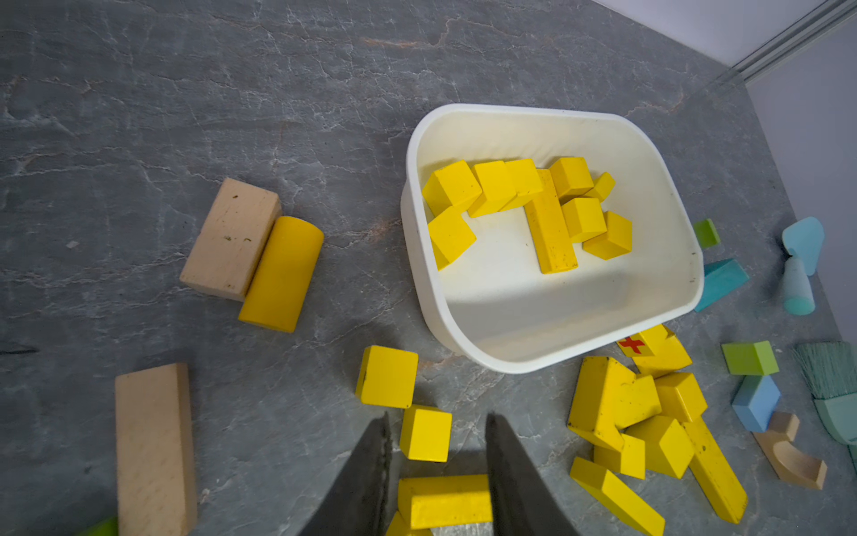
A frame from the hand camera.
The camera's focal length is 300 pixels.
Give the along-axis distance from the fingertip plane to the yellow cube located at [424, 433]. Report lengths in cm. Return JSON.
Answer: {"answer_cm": 5.4}
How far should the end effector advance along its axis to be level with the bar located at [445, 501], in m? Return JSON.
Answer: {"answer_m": 0.032}
